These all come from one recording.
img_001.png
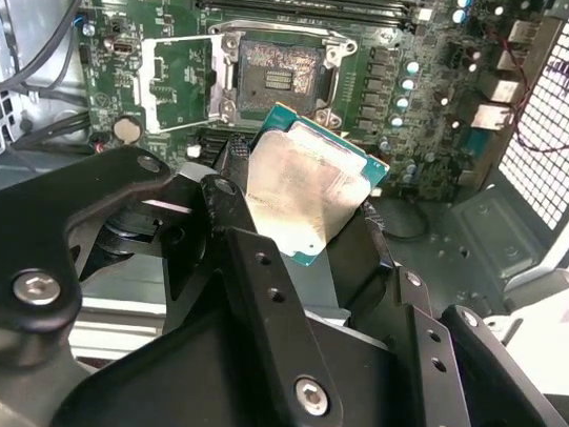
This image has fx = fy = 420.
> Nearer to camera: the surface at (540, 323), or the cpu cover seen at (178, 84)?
surface at (540, 323)
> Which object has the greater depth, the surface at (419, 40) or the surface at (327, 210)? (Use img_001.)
surface at (419, 40)
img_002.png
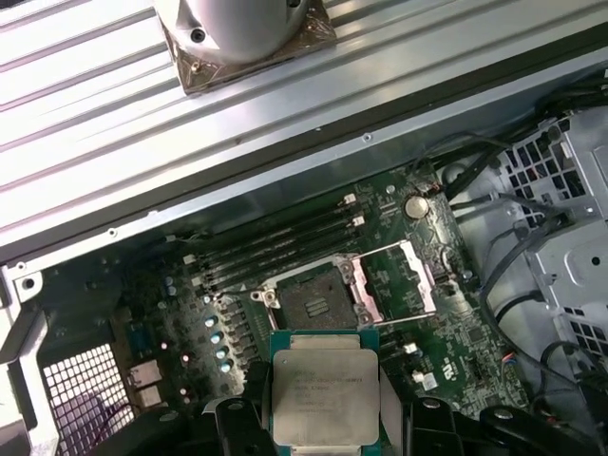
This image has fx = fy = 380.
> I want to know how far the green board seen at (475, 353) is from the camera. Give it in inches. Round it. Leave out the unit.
13
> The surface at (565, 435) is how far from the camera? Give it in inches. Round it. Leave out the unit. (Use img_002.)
4
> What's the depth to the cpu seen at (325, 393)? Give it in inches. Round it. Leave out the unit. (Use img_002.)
6
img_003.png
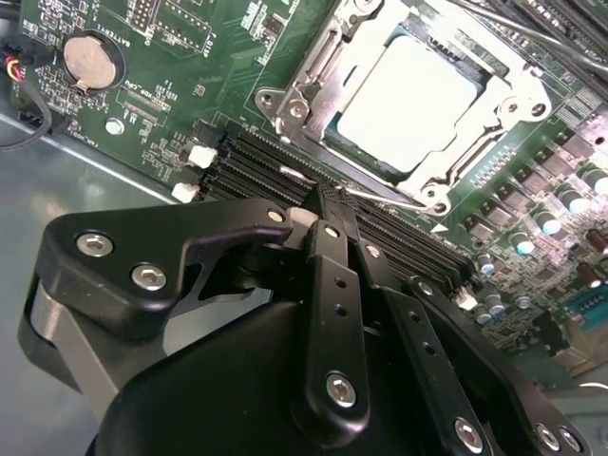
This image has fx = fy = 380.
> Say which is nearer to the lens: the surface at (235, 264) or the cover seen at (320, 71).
surface at (235, 264)
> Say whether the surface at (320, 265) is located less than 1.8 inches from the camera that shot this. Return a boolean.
false
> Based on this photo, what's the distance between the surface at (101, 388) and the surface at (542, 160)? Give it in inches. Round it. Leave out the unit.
7
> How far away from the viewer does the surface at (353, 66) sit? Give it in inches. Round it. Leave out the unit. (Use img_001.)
12
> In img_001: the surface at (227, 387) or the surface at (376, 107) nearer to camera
surface at (227, 387)
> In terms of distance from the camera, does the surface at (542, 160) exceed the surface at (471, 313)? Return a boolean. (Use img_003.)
false
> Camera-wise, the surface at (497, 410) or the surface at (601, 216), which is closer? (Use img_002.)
surface at (497, 410)
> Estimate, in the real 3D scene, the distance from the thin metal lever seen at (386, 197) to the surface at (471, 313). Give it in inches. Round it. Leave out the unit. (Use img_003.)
4
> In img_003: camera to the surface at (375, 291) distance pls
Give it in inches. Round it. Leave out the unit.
4
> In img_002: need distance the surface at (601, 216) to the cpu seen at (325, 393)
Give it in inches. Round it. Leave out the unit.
9
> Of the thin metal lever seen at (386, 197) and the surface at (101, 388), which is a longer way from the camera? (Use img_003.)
thin metal lever seen at (386, 197)
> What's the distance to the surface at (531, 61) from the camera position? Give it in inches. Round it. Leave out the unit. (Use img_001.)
11
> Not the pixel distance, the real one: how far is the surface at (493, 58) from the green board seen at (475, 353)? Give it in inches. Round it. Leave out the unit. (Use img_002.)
11
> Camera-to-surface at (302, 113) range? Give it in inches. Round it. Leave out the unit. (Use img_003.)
6
